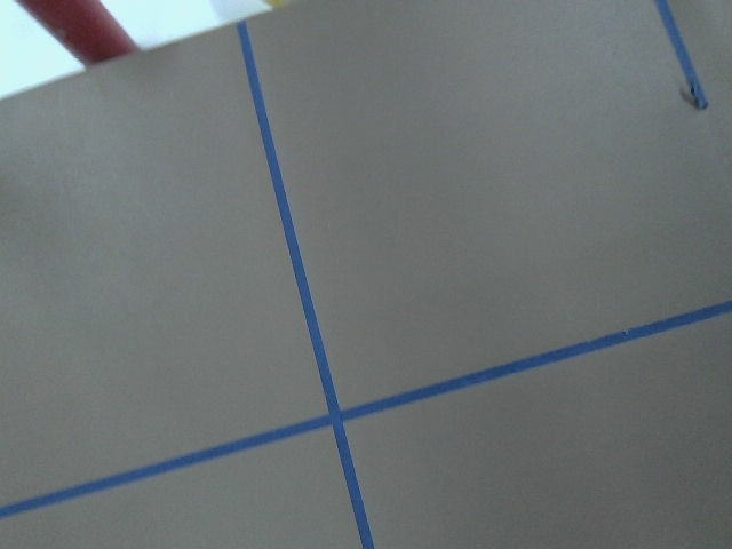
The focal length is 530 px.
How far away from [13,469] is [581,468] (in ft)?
1.570

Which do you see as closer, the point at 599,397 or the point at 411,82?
the point at 599,397

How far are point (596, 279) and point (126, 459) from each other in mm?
424

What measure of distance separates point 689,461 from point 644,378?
0.241ft

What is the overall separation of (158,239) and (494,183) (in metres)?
0.298

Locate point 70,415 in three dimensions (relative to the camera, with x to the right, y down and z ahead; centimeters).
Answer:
(-25.5, 11.9, 45.7)

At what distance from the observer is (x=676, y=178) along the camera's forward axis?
0.450 meters

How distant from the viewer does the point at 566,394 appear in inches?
17.20

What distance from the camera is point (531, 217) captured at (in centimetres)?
45.3

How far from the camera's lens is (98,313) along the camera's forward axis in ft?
1.526

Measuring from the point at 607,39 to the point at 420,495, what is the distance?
42.2cm

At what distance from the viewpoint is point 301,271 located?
0.459 m

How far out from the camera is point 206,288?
0.462m

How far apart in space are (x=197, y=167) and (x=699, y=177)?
43.3 cm

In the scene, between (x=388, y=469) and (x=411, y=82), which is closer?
(x=388, y=469)

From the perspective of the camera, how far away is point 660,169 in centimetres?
45.1

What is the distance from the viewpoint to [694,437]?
0.427 m

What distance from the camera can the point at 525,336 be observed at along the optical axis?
1.455 ft

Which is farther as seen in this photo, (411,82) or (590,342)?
(411,82)

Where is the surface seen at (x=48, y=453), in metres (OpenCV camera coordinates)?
(-0.273, 0.151, 0.455)

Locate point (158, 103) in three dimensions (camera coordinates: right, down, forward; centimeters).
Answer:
(-18.8, -15.8, 48.1)
